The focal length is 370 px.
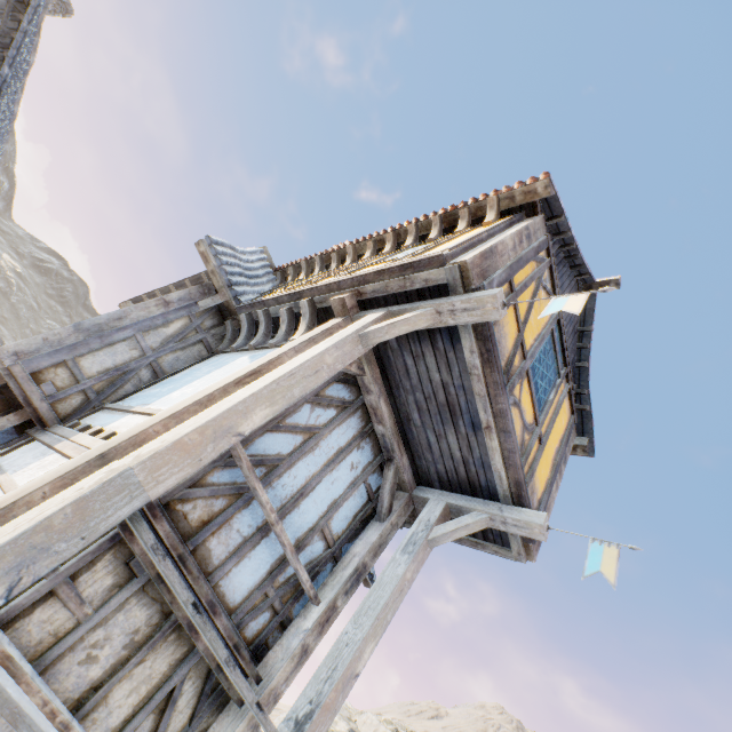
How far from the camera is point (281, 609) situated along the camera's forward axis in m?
4.02

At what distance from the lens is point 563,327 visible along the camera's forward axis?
6.21m

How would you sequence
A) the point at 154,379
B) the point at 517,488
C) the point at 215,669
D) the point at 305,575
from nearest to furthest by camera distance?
the point at 215,669 → the point at 305,575 → the point at 517,488 → the point at 154,379

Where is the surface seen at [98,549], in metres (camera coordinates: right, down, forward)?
(-2.03, 1.40, 2.78)

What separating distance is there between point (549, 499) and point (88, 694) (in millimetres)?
5526

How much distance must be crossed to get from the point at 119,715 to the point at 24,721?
1.43 metres

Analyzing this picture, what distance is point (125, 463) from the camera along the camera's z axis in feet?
7.22

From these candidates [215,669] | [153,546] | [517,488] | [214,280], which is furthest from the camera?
[214,280]

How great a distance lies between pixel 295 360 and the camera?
3.27m

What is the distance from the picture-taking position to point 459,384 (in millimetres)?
4266

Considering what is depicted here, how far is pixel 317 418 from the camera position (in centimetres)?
454

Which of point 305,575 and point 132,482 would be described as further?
point 305,575

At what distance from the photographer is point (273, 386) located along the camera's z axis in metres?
2.91

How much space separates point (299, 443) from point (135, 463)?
2242 mm

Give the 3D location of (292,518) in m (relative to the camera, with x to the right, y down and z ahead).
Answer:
(-0.85, 1.75, 4.20)

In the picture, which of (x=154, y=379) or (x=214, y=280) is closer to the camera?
(x=154, y=379)

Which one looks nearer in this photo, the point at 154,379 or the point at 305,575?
the point at 305,575

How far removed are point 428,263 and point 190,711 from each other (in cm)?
478

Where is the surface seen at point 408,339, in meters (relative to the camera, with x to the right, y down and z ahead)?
(0.52, -0.32, 4.40)

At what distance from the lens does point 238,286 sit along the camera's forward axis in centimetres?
656

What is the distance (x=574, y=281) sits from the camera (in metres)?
7.76

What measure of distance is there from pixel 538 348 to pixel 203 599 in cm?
484

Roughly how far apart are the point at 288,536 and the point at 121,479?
248cm
